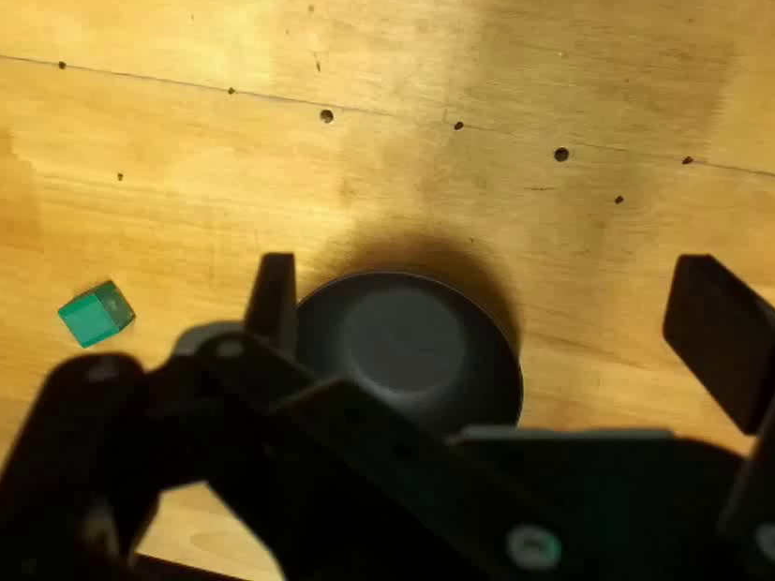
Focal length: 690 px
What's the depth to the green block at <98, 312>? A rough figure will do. 56 cm
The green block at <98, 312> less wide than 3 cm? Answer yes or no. No
